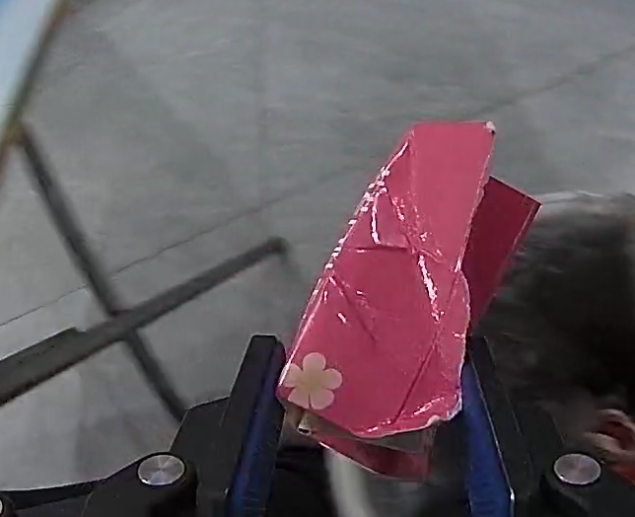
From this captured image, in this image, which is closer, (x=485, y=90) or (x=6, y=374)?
(x=6, y=374)

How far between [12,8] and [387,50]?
23.83 inches

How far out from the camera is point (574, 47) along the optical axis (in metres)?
0.711

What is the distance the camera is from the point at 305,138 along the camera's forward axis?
2.850 ft

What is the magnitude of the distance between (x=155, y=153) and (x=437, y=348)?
1010mm

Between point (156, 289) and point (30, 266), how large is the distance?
0.386 m

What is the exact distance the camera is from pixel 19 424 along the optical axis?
0.864m

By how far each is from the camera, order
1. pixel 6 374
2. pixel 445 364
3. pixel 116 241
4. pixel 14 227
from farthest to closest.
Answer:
pixel 14 227, pixel 116 241, pixel 6 374, pixel 445 364

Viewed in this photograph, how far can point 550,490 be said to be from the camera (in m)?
0.077

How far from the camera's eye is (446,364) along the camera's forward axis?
10.4 centimetres

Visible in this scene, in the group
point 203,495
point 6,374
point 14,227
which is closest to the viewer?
point 203,495

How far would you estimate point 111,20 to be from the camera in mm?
1529

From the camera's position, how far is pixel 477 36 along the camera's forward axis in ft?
2.653

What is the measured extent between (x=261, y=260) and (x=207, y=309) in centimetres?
12.3

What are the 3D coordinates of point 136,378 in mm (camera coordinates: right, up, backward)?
(-245, -164, -790)

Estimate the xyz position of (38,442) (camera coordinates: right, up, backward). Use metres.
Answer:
(-0.421, -0.283, -0.823)

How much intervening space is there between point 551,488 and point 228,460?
46 mm

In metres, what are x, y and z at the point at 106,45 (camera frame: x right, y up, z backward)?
(-0.555, 0.535, -1.442)

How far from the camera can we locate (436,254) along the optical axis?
11.0cm

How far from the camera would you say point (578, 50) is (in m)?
0.705

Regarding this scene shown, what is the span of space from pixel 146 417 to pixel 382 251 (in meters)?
0.704

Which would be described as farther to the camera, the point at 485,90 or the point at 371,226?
the point at 485,90

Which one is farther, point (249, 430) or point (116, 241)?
point (116, 241)
